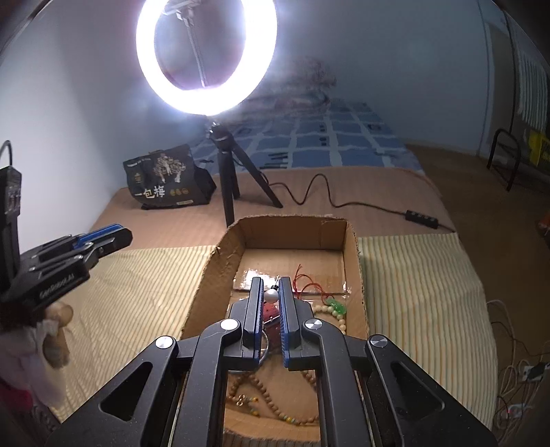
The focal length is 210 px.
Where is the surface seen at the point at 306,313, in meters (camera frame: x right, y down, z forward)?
(0.016, 0.037, 0.088)

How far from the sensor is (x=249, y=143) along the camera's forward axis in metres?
0.752

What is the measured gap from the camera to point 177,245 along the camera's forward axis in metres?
0.388

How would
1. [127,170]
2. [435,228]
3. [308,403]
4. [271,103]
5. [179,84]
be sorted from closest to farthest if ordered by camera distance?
[308,403]
[179,84]
[435,228]
[127,170]
[271,103]

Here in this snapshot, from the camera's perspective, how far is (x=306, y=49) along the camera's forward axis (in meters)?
1.023

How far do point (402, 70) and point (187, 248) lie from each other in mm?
1666

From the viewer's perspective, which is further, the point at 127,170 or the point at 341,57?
the point at 341,57

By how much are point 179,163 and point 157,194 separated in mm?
113

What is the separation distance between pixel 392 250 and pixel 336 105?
1198 mm

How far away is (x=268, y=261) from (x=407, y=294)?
206 mm

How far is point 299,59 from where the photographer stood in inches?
29.76

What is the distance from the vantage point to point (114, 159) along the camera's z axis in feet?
1.954

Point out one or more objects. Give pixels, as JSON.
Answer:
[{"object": "bead strands", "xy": [275, 409]}]

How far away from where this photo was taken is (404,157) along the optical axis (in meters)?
0.522

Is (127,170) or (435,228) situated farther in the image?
(127,170)

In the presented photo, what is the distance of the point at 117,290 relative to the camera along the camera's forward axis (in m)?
0.321

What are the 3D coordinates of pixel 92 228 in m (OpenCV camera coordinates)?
(-0.583, 0.001, 0.508)

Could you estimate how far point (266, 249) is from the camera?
1.084ft
